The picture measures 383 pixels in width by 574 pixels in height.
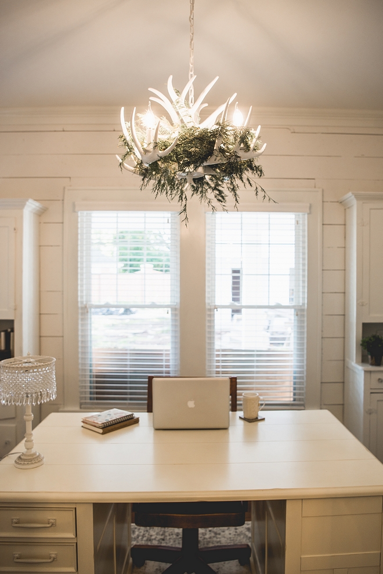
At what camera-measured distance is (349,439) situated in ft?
6.69

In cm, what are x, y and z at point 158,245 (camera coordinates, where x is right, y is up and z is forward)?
(-28, 35, 347)

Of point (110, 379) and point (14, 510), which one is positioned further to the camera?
point (110, 379)

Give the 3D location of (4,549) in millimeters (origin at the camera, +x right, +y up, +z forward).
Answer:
(-721, -1013, 1592)

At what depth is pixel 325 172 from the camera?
3.51 metres

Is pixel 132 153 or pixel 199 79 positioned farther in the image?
pixel 199 79

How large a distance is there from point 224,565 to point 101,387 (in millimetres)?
1715

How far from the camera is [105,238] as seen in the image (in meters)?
3.48

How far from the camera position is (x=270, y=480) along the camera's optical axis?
1604mm

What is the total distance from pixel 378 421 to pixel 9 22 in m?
3.56

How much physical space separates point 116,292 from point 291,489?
2.31 meters

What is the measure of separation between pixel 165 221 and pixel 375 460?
2.36 meters

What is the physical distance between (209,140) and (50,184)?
2.26 metres

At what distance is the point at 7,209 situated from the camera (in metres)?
3.12

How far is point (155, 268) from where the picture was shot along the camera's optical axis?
11.4ft

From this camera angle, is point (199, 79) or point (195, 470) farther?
point (199, 79)

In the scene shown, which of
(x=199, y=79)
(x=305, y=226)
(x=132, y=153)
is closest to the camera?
(x=132, y=153)

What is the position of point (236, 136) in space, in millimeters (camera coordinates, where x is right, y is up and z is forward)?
(183, 615, 1683)

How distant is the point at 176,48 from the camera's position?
8.34 feet

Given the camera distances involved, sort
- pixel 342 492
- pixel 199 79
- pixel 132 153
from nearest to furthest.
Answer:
pixel 342 492, pixel 132 153, pixel 199 79

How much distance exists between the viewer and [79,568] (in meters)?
1.58

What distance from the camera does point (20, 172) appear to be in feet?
11.5

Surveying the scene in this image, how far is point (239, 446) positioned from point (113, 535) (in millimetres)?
706
